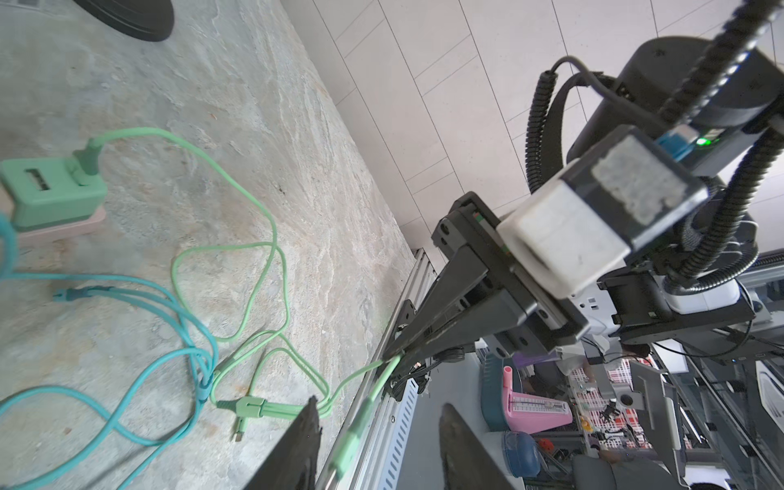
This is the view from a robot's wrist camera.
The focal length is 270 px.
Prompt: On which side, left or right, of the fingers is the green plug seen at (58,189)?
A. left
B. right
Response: A

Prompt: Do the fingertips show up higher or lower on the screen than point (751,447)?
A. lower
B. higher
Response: B

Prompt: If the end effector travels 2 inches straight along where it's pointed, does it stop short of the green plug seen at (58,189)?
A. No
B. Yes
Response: B

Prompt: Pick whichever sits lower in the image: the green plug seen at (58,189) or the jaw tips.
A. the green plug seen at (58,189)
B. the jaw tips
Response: B

